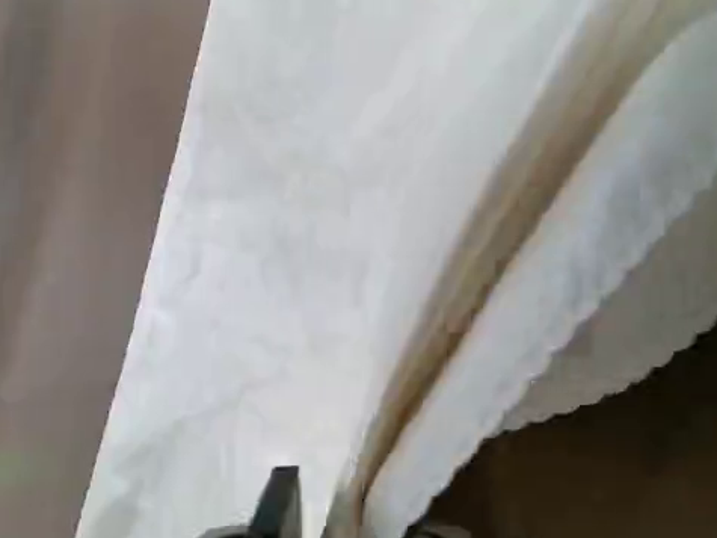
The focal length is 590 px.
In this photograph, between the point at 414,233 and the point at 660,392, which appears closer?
the point at 660,392

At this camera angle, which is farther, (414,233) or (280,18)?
(280,18)

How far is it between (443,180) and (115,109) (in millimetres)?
397

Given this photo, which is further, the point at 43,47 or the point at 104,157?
the point at 43,47

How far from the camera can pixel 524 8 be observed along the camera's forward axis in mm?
214

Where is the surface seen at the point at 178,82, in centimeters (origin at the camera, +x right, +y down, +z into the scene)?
(-13.1, -13.6, 43.3)

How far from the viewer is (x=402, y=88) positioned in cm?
25.6

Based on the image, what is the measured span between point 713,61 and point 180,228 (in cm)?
31.3

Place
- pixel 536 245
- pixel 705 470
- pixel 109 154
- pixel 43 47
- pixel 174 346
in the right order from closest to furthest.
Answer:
pixel 536 245, pixel 705 470, pixel 174 346, pixel 109 154, pixel 43 47

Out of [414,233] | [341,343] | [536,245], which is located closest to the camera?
[536,245]

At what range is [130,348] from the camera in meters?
0.40

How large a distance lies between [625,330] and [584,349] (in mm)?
12

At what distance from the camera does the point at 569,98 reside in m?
0.17

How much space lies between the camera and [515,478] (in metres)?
0.19

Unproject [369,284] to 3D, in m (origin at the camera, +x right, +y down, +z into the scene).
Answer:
(0.005, 0.007, 0.252)

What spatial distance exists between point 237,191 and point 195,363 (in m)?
0.10

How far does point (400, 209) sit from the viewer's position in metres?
0.25

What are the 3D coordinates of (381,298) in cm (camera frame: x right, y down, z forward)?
(1.0, 1.2, 24.6)

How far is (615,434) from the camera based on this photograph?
170 millimetres

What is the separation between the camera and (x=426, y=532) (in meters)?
0.11

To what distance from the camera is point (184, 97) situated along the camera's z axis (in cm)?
42.3

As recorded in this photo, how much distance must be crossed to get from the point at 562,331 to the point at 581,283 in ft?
0.04

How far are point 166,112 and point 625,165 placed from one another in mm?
390
